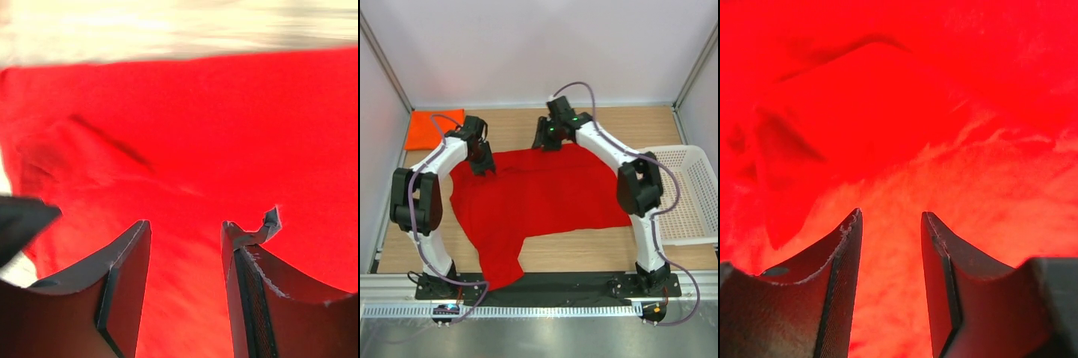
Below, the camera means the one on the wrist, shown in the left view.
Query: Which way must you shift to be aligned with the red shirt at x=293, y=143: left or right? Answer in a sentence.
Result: With the gripper as reference, the red shirt at x=293, y=143 sits to the right.
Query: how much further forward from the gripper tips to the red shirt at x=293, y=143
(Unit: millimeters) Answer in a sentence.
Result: Depth-wise, along the approach, the red shirt at x=293, y=143 lies in front of the fingers by 78 millimeters.
